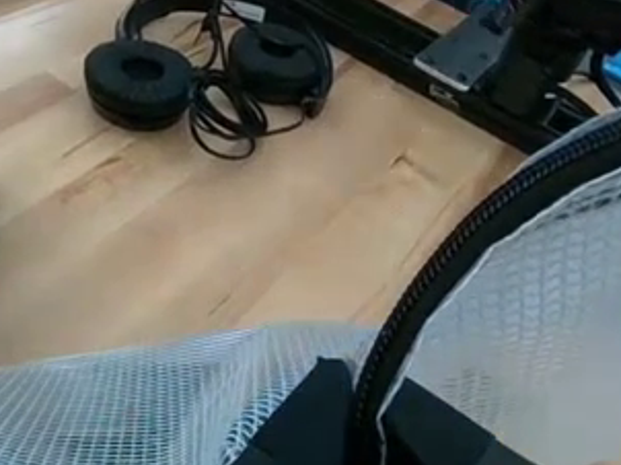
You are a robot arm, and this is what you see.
(1) With the gripper opened to 3.2cm, will the ear cup at <136, 73> fit between the fingers? Return JSON.
Solution: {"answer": false}
